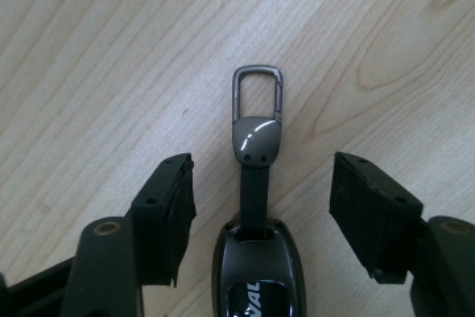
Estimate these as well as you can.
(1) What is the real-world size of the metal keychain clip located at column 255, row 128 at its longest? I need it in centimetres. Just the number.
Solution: 4.4
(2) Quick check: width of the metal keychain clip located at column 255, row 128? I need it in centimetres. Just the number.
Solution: 2.1
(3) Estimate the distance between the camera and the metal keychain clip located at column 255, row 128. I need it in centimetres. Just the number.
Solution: 11.9
